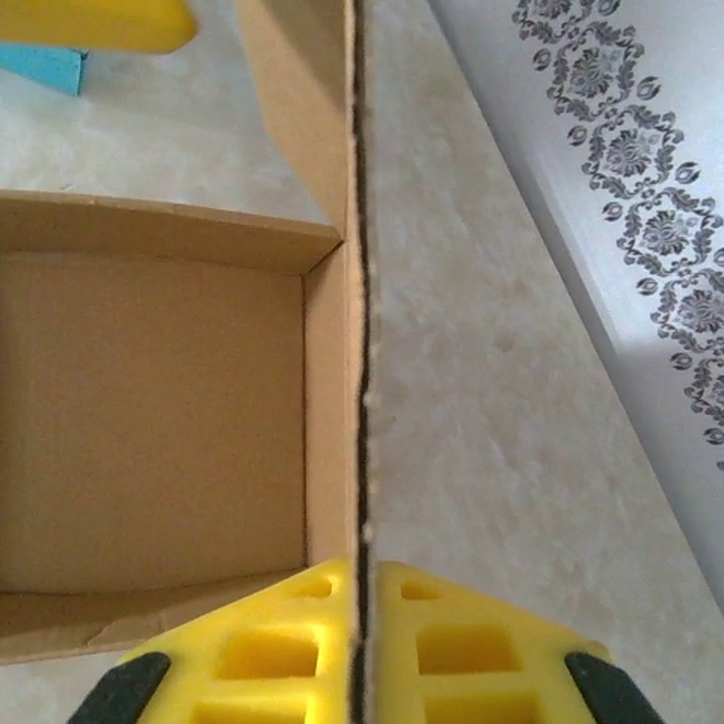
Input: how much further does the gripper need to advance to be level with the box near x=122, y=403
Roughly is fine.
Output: Around 0.14 metres.
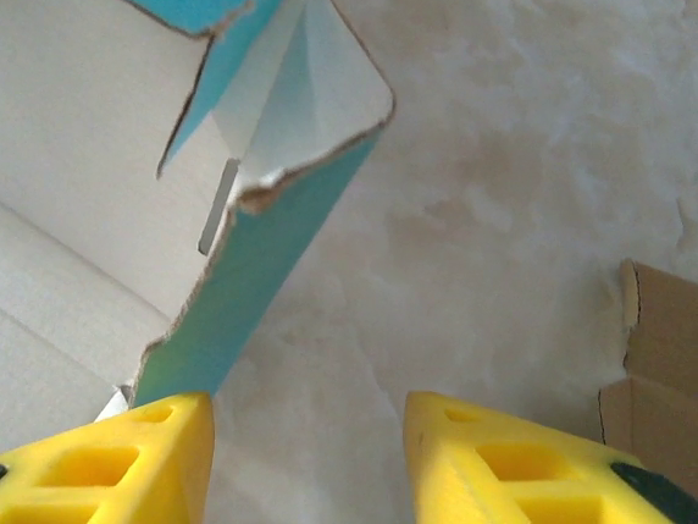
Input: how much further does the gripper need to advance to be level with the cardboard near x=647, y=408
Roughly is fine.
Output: Around 0.07 metres.
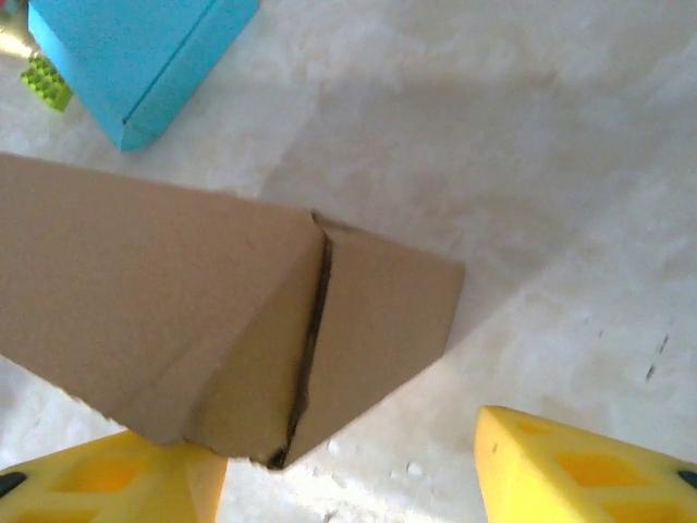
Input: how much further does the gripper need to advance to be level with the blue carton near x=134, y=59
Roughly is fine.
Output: Around 0.28 metres.
